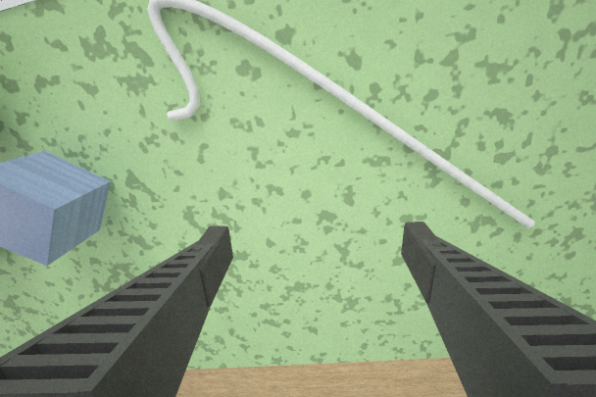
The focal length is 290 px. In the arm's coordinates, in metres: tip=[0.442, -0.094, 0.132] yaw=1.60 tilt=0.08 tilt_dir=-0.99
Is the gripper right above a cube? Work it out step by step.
Cube: pixel (48, 206)
Spot straight below the gripper: (323, 181)
Error right in the picture ≈ -0.129 m
Error up in the picture ≈ 0.002 m
Picture right, in the arm's axes = (cos(yaw), sin(yaw)) = (cos(1.60), sin(1.60)) = (-0.029, 1.000)
Picture up, in the arm's axes = (-sin(yaw), cos(yaw)) = (-1.000, -0.029)
Move = error right × picture right + error up × picture up = -0.129 × (-0.029, 1.000) + 0.002 × (-1.000, -0.029) = (0.002, -0.129) m
New position = tip + move = (0.442, -0.094) + (0.002, -0.129) = (0.444, -0.223) m
Distance to move = √(0.002² + (-0.129)²) = 0.129 m
Lined up (within 0.02 m)? 0.129 ≥ 0.02, so no
